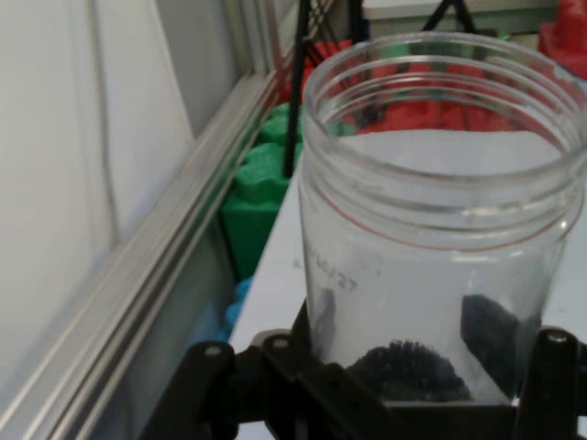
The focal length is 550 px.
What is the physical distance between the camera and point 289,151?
0.788 meters

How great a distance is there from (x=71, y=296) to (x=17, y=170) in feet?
0.478

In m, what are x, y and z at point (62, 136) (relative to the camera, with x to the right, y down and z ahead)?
(-0.243, -0.089, 0.591)

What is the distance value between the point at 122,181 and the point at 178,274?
0.137 metres

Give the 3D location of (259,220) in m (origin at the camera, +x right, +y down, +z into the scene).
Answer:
(-0.051, 0.001, 0.831)

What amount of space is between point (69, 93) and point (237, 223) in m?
0.325

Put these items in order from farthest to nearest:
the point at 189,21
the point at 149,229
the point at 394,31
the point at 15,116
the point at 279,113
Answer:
1. the point at 394,31
2. the point at 279,113
3. the point at 189,21
4. the point at 149,229
5. the point at 15,116

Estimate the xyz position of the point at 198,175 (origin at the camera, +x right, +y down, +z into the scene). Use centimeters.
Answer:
(-13.1, -6.1, 76.7)

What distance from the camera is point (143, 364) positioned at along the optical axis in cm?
72.7

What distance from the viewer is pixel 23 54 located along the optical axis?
53.7cm

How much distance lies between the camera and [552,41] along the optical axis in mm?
771

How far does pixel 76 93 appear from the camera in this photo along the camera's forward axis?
610 mm

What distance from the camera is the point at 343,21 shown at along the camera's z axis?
1.668 metres

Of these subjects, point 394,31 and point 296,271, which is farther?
point 394,31

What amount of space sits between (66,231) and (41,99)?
5.45 inches

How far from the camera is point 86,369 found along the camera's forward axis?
0.508 metres

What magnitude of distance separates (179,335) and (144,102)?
0.341 m

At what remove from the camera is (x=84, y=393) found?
49.4 centimetres

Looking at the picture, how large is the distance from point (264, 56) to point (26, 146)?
59.5 centimetres

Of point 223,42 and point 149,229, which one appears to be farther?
point 223,42

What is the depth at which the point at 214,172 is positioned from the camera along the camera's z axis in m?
0.781

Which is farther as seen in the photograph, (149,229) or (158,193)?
(158,193)

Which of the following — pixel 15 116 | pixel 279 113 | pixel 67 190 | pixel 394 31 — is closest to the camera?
pixel 15 116
